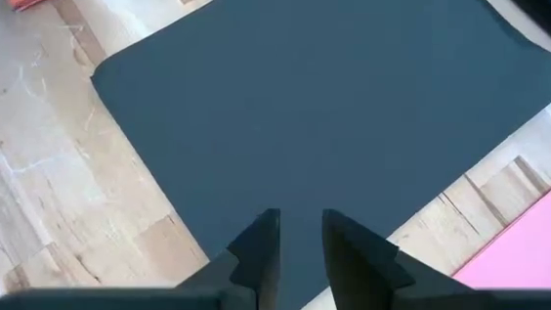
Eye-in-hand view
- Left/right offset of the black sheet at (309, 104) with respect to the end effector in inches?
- 0.6 inches right.
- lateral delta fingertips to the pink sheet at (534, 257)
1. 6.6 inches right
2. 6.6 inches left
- 1. 6.6 inches right
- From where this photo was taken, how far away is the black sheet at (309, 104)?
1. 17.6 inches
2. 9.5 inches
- 2. 9.5 inches
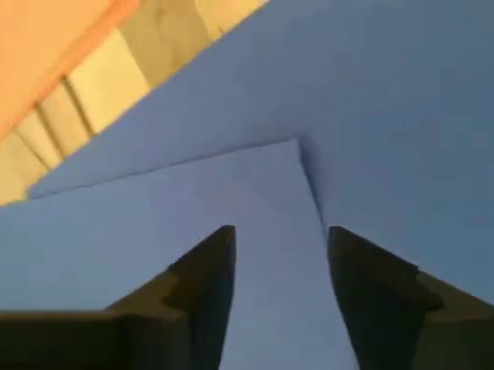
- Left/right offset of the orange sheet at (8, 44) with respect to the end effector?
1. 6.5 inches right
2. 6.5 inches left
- 2. 6.5 inches left
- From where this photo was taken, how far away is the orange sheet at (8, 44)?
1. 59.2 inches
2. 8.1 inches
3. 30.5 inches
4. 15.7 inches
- 2. 8.1 inches
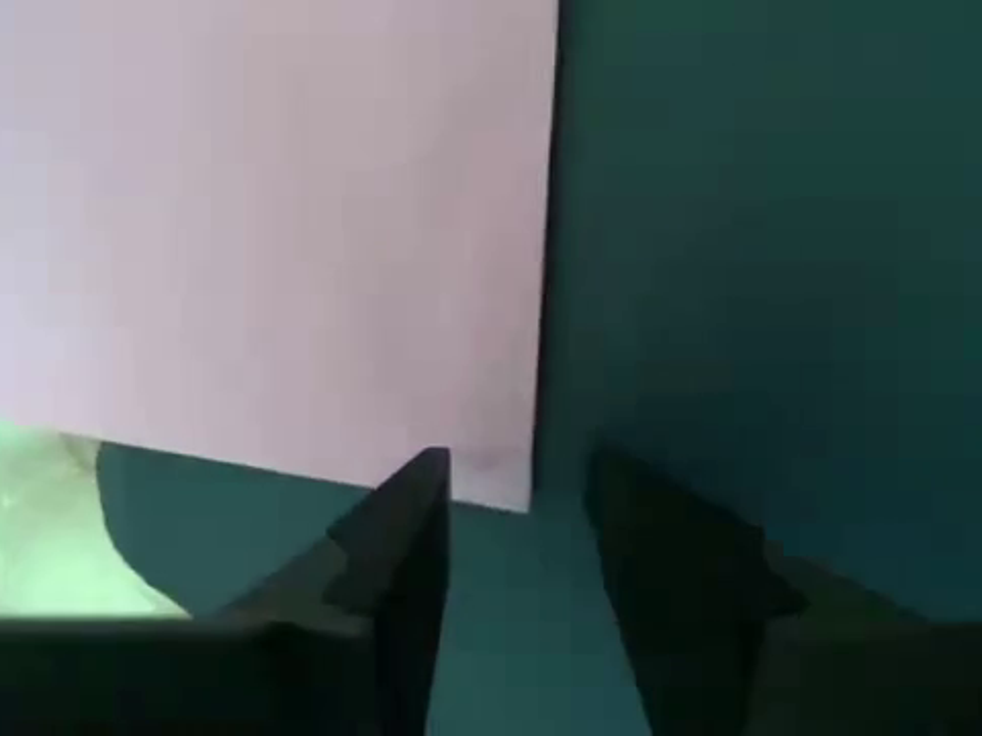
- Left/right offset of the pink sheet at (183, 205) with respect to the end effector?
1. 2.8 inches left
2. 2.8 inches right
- 1. 2.8 inches left
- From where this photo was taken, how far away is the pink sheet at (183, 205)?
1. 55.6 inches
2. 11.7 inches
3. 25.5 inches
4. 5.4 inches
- 4. 5.4 inches
